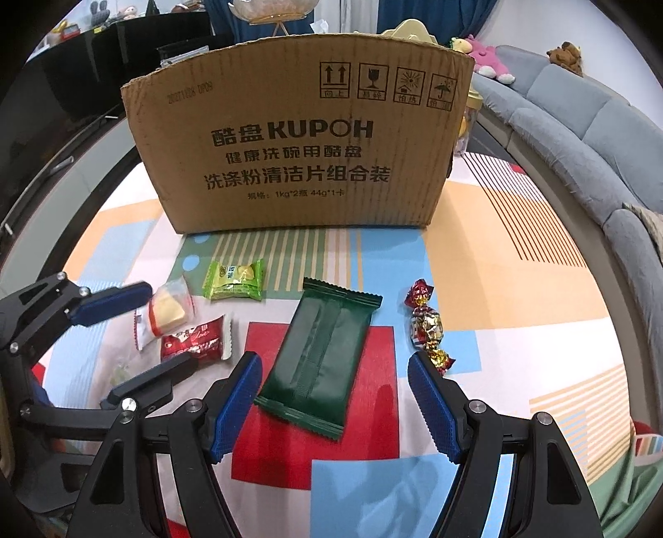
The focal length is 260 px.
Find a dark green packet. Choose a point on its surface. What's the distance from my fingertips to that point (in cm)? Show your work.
Where the fingertips would meet: at (337, 355), depth ≈ 12.9 cm
Dark green packet: at (323, 351), depth ≈ 14.6 cm
Ahead = object depth - fingertip depth = 14.6 - 12.9 = 1.7 cm
Right of the fingertips ≈ -0.8 cm
Down from the fingertips ≈ 0.3 cm
Straight-line distance = sqrt(ahead^2 + right^2 + down^2) = sqrt(1.7^2 + (-0.8)^2 + 0.3^2) = 1.9 cm
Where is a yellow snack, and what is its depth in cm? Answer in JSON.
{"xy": [167, 313], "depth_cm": 15.7}
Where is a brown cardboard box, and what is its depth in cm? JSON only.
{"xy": [298, 137], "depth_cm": 14.0}
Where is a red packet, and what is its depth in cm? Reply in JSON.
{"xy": [194, 341], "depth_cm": 13.8}
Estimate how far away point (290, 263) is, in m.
0.194
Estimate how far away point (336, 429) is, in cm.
12.4
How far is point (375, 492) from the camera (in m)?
0.107
